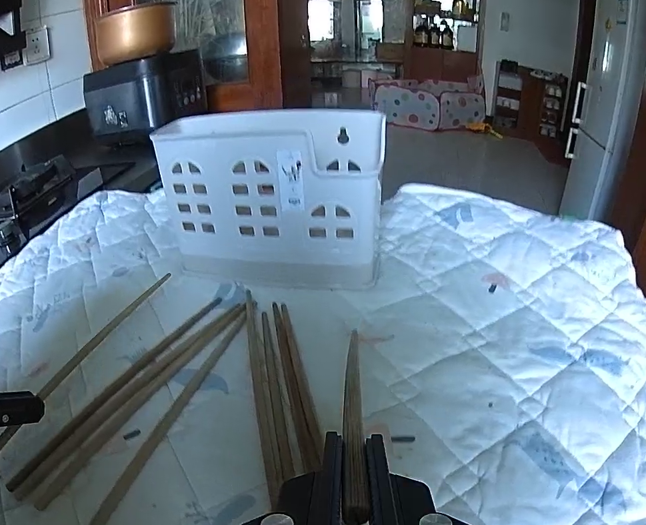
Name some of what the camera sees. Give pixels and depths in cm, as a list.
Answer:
- caddy (277,203): 32.9 cm

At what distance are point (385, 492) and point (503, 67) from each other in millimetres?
4490

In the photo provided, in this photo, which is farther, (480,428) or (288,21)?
(288,21)

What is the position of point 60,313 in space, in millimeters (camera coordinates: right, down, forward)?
(-271, 38, 359)

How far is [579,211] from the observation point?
5.980 feet

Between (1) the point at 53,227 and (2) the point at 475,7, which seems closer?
(1) the point at 53,227

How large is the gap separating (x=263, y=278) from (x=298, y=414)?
154mm

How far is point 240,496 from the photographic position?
0.200 meters

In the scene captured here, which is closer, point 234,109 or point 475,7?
point 234,109

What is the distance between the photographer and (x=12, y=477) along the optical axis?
202mm

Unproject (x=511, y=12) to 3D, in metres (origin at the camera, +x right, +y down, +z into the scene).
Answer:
(1.798, -2.662, 3.308)

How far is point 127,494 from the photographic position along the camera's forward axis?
0.200 metres

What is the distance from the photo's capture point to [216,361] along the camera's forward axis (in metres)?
0.293

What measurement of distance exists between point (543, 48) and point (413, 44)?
4.994ft

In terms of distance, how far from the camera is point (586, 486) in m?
0.183

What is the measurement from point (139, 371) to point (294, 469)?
0.151 metres

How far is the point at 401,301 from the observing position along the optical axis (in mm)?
345

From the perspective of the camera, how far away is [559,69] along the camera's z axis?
3.398 metres
